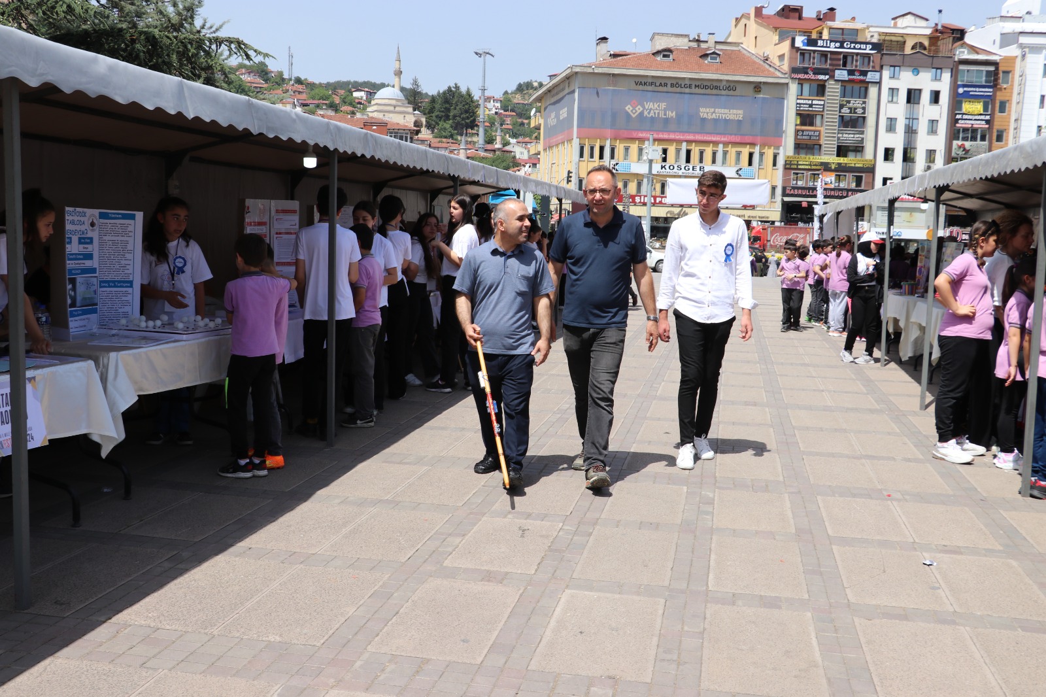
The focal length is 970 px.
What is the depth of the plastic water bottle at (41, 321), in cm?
600.0
